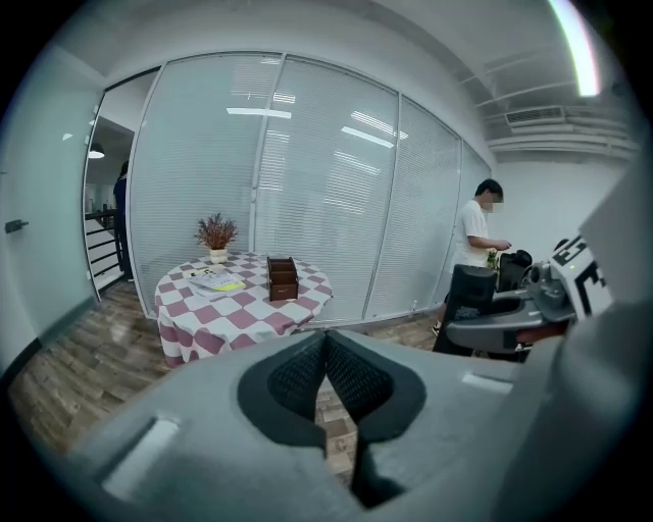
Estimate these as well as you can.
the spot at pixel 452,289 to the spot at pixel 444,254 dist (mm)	2068
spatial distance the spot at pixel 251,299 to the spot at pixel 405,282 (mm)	1578
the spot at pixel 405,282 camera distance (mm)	1586
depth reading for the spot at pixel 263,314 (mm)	439
